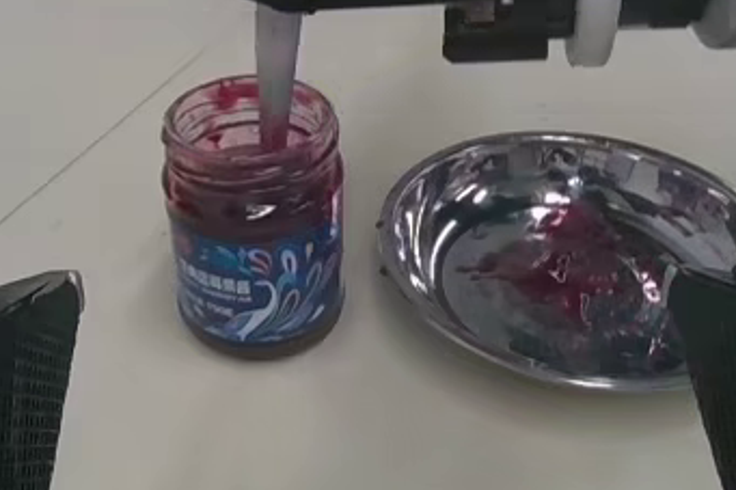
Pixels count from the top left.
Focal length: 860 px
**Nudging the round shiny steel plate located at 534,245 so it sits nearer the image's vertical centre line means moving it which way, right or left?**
left

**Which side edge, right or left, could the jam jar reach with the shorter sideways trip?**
left

